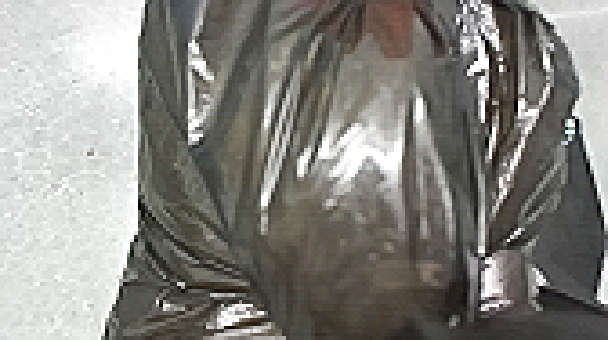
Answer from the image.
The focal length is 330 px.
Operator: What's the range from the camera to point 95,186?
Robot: 25.9 inches
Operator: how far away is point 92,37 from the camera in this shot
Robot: 26.9 inches
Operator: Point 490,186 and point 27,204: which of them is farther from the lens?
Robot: point 27,204
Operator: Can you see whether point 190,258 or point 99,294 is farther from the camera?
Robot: point 99,294
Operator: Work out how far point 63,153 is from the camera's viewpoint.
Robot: 25.5 inches
